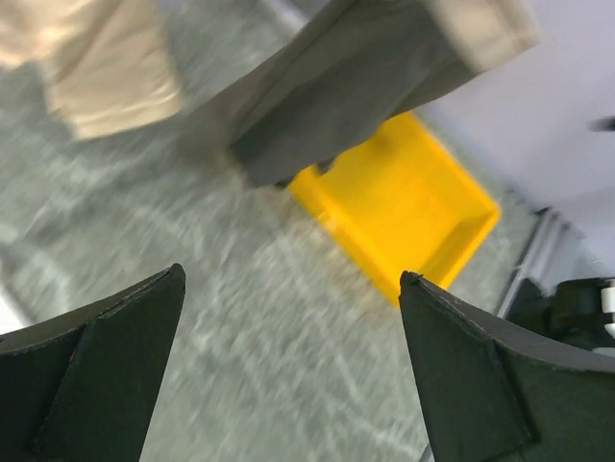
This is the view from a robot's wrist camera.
**Question:** Compute the depth of the surface at x=370, y=210 in camera coordinates. (in m)
**Answer:** 0.576 m

**Question:** From the camera's point of view, is the surface at x=322, y=258 more than 0.2 m away? Write 1 for yes and 0 for no.
**Answer:** 1

**Question:** How much distance separates the camera from the surface at x=139, y=306, in m?
**Answer:** 0.115 m

**Question:** Which of the surface at x=51, y=192 and the surface at x=212, y=64 is the camera farther from?
**Answer:** the surface at x=212, y=64

**Question:** Distance between the surface at x=51, y=192 and the surface at x=322, y=258 please
(in m)
**Answer:** 0.336 m

**Question:** Report the depth value at the surface at x=380, y=417. (in m)
**Answer:** 0.457 m

**Question:** Checking: how far is the surface at x=288, y=255 from my camera right now, in m?
**Answer:** 0.500 m

